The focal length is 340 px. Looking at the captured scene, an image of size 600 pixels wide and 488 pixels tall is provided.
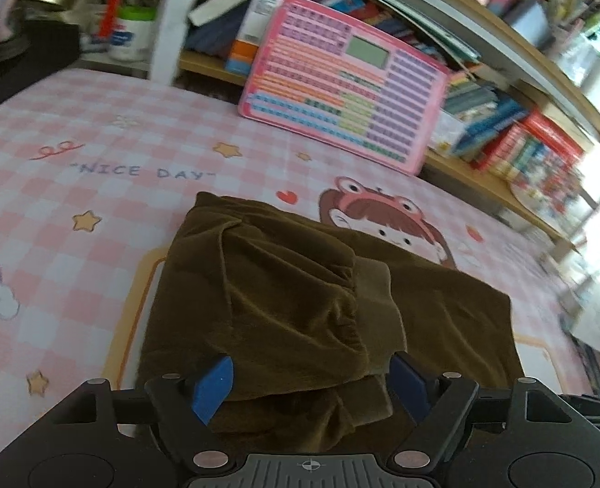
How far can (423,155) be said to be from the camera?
1.813 ft

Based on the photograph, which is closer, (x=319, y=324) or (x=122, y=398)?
(x=122, y=398)

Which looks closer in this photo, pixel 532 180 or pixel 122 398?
pixel 122 398

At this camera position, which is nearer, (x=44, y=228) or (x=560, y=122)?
(x=44, y=228)

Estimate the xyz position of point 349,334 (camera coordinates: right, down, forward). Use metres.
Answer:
(0.030, 0.054, 0.201)

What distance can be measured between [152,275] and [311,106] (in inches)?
14.35

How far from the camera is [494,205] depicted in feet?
2.128

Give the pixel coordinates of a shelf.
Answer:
(486,175)

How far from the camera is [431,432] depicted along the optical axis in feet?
0.212

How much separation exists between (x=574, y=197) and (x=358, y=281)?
0.723 m

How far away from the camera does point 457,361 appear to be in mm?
279

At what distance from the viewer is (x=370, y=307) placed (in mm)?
221

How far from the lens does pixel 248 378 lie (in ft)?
0.549

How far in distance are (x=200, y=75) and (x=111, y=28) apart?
0.638 ft

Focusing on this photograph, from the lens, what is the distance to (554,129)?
1.866ft

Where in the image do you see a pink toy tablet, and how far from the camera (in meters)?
(344, 83), 0.489 meters

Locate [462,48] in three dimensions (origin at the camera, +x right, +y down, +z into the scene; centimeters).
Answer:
(25.6, -32.4, 44.8)

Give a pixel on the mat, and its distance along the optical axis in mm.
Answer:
(36, 152), 278 mm

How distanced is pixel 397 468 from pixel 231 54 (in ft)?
1.853

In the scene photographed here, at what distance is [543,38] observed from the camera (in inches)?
15.51
